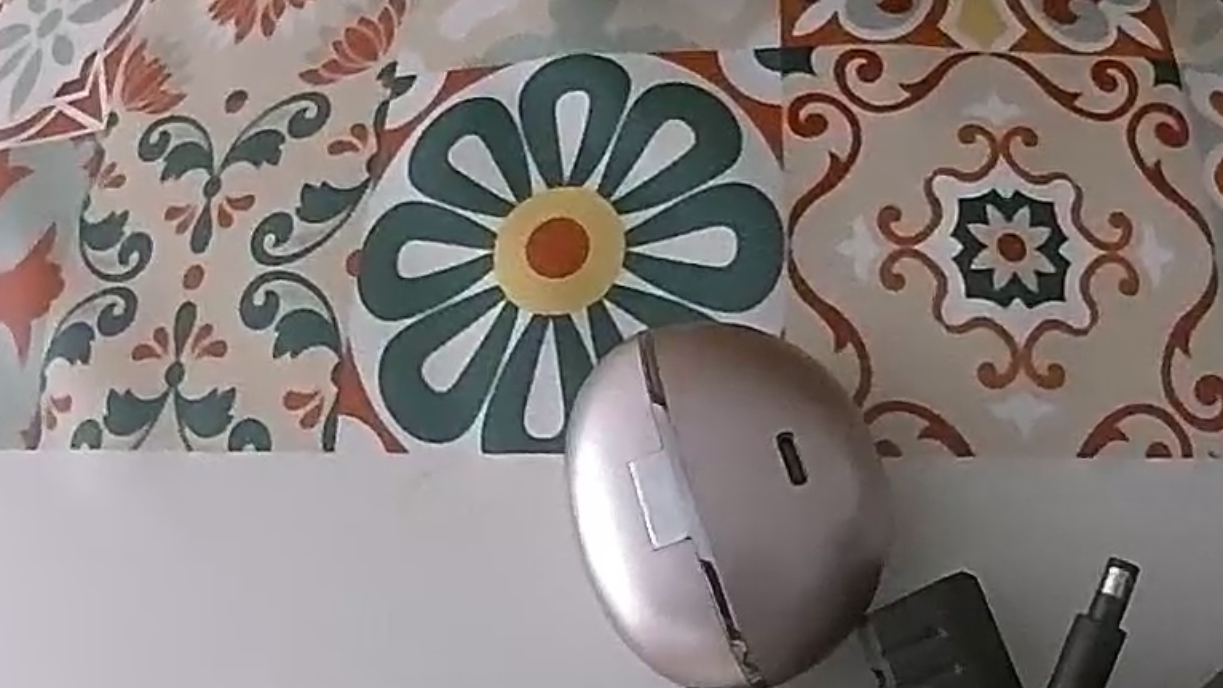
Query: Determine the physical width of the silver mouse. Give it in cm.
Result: 4.9
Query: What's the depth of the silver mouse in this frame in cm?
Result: 15.1
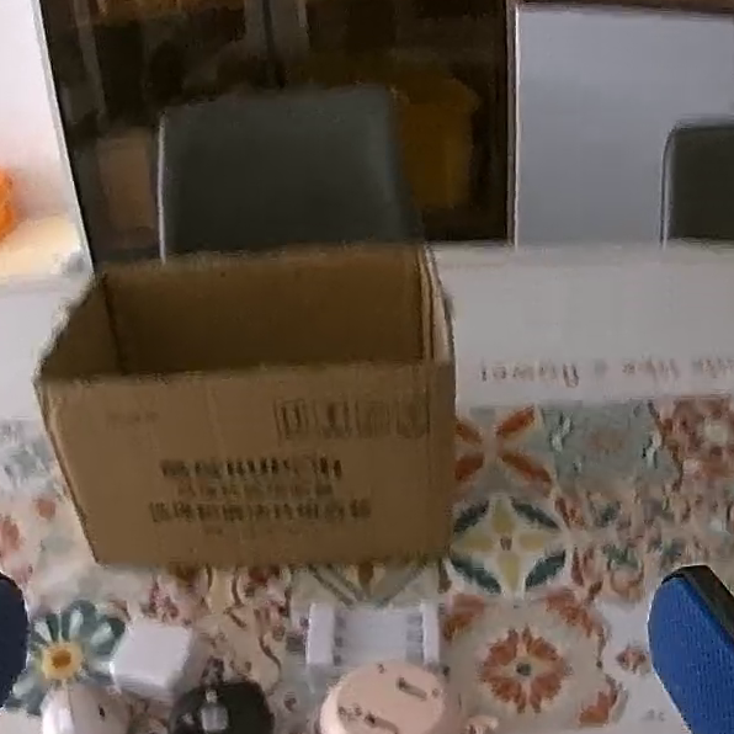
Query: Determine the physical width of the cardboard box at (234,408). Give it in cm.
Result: 22.6
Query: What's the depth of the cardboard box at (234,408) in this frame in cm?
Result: 39.6
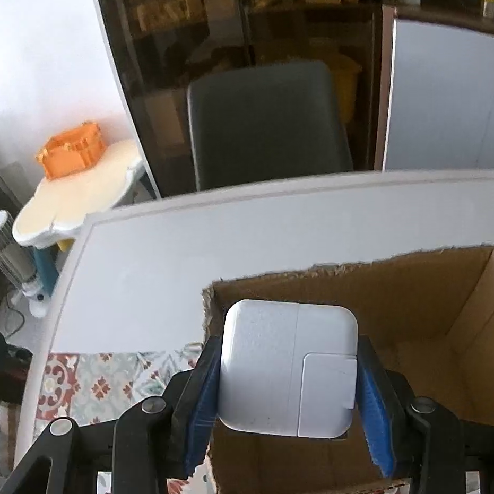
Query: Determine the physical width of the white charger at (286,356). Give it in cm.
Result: 4.0
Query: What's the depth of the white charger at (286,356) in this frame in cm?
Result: 9.1
